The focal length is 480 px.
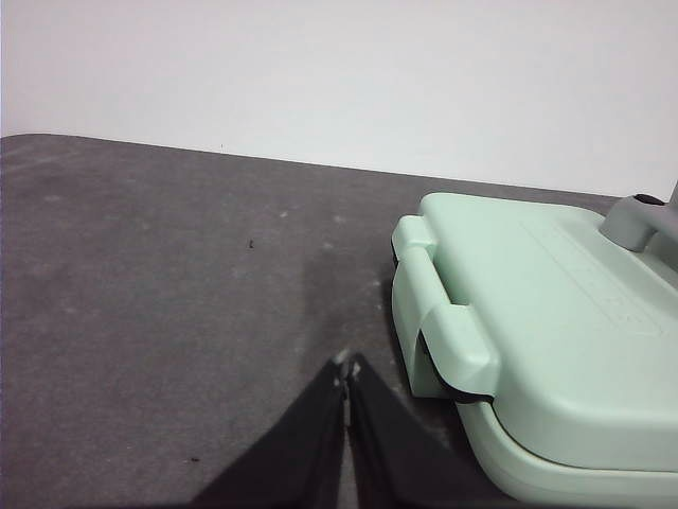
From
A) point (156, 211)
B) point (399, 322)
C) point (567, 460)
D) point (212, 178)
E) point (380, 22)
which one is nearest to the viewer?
point (567, 460)

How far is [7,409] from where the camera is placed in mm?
260

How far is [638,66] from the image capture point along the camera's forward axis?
69.4cm

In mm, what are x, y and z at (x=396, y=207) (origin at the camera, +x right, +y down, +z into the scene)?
(62, -60, 603)

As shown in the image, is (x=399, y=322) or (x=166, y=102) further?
(x=166, y=102)

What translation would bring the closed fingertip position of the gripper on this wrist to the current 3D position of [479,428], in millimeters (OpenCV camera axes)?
(65, 57, 116)

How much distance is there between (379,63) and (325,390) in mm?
643

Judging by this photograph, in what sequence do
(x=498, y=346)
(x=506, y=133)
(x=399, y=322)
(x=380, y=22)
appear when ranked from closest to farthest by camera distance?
1. (x=498, y=346)
2. (x=399, y=322)
3. (x=380, y=22)
4. (x=506, y=133)

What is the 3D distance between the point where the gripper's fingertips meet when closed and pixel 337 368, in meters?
0.01

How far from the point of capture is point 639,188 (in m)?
0.79

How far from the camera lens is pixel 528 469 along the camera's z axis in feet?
0.70

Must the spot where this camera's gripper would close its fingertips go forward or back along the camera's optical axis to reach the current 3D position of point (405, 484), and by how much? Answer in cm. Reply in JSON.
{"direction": "back", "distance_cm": 5.5}

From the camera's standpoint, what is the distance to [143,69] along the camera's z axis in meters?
0.65

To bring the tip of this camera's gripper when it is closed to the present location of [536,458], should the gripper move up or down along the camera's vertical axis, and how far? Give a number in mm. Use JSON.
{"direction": "down", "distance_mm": 60}

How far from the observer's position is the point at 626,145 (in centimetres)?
75.1

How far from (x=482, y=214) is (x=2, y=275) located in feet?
1.22

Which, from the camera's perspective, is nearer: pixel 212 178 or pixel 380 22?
pixel 212 178

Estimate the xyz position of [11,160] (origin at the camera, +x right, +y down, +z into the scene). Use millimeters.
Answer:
(-398, -112, 571)

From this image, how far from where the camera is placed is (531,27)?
2.170 feet

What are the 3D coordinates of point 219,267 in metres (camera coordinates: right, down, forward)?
(-0.111, 0.011, 0.419)

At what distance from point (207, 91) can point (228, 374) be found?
19.11 inches

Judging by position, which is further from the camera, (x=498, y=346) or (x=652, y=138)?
(x=652, y=138)

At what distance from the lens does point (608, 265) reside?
32.4 centimetres

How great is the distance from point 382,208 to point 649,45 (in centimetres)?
46.1

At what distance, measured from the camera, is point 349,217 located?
0.56m

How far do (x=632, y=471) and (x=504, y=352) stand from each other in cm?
7.2

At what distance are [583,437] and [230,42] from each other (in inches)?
24.43
